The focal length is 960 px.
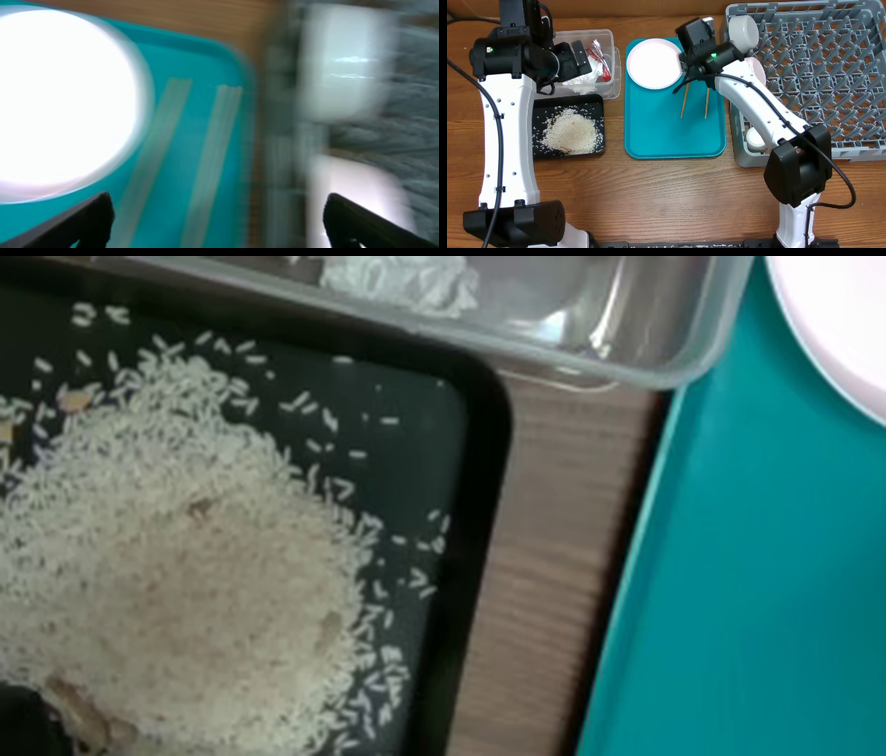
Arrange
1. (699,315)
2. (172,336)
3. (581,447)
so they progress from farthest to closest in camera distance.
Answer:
(581,447), (172,336), (699,315)

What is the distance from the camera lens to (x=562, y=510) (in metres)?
0.372

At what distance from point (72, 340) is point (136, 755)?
0.495 feet

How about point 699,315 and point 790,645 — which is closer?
point 699,315

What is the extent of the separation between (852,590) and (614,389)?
0.426ft

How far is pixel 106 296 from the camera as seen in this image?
0.342m

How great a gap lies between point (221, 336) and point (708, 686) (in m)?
0.232

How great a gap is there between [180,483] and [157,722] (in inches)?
3.41

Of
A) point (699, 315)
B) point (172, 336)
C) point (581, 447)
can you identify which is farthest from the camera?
point (581, 447)

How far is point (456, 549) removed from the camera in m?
0.366

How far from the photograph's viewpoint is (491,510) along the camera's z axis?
1.179 feet

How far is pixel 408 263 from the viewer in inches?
12.94

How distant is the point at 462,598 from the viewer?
36.5 centimetres

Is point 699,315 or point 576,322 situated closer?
point 699,315

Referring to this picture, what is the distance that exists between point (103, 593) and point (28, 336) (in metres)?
0.094

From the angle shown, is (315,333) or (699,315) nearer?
(699,315)

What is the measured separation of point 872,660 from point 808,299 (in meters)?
0.152

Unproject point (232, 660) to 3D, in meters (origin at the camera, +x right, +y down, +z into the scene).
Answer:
(-0.076, 0.055, 0.363)

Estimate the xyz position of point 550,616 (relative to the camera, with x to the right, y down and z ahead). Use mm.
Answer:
(43, 42, 376)

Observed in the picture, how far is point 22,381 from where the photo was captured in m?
0.344

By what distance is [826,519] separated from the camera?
1.250ft

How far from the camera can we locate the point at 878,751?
0.394 meters

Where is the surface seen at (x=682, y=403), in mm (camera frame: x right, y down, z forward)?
(93, -39, 363)
